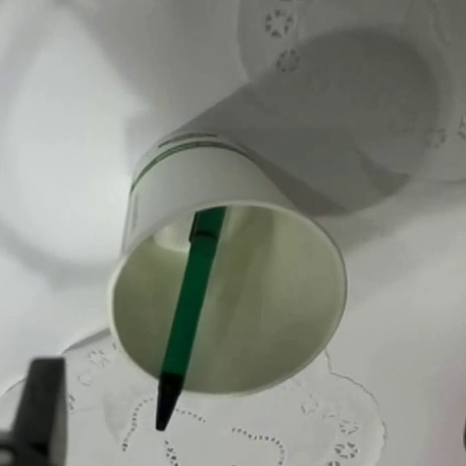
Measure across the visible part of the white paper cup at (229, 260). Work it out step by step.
Real size: about 7.9 cm
Edges: (131, 361), (289, 200)
Size in the image = sqrt((289 - 131)^2 + (361 - 200)^2) = 226 px
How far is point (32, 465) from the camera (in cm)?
11.4
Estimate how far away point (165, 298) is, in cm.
29.8
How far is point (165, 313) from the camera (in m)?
0.292
